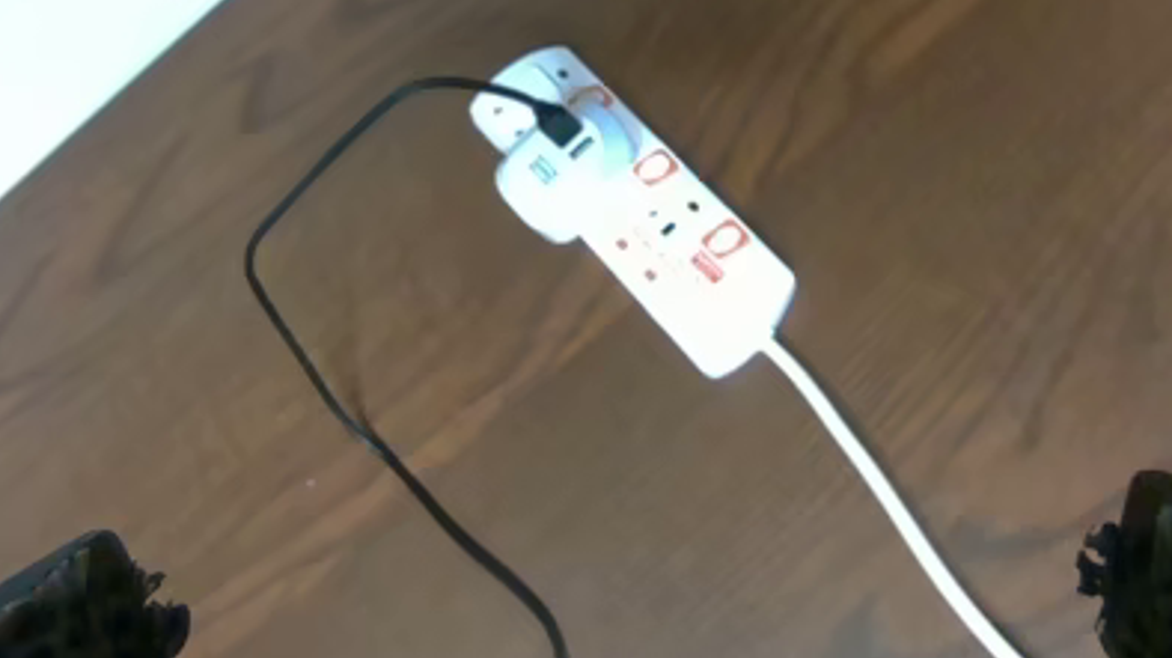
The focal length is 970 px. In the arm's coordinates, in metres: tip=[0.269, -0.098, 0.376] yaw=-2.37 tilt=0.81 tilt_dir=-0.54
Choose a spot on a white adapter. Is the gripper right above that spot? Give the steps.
White adapter: pixel (608, 192)
Going straight down, the gripper lands at: (816, 592)
Error right in the image ≈ -0.087 m
Error up in the image ≈ 0.190 m
Image right, in the arm's axes = (cos(yaw), sin(yaw)) = (cos(-2.37), sin(-2.37)) = (-0.717, -0.697)
Image up, in the arm's axes = (-sin(yaw), cos(yaw)) = (0.697, -0.717)
Move = error right * image right + error up * image up = -0.087 * (-0.717, -0.697) + 0.190 * (0.697, -0.717) = (0.195, -0.076) m
Target = tip + move = (0.269, -0.098) + (0.195, -0.076) = (0.464, -0.174) m
Distance to move = sqrt(0.195^2 + (-0.076)^2) = 0.209 m
Lined up (within 0.02 m)? 0.209 >= 0.02, so no
